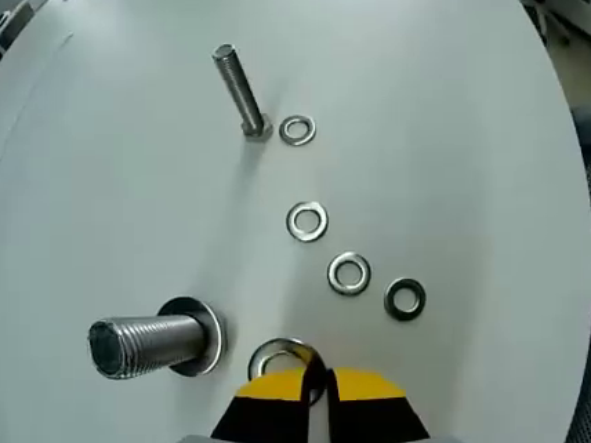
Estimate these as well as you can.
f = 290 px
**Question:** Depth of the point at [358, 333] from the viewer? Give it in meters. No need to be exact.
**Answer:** 0.12 meters

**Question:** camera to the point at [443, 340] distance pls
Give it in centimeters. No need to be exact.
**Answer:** 11 centimeters

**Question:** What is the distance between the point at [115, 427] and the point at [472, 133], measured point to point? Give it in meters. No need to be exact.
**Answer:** 0.28 meters

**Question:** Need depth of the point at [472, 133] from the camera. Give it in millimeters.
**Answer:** 140 millimeters

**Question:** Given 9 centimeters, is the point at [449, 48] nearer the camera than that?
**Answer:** no

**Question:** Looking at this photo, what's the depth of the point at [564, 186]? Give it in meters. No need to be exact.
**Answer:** 0.12 meters

